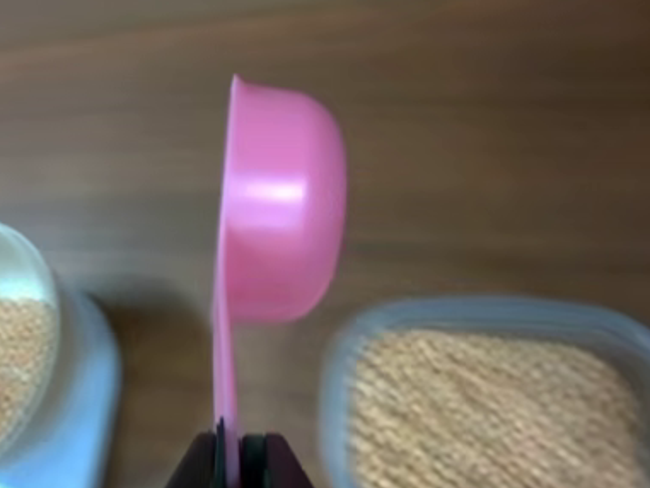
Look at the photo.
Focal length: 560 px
> The spot at (x=514, y=463) — depth? Give it in m.
0.297 metres
> Estimate how far from the lens the spot at (x=275, y=106) is. Give it in m.
0.138 metres
> Report the depth value at the spot at (x=301, y=173). Give it in m.
0.135 metres
> So how far away from us is the spot at (x=512, y=396) in this picture? Give it in m.
0.310 metres
> What distance is the spot at (x=157, y=19) from the camera at? Give it in m.
0.505 metres
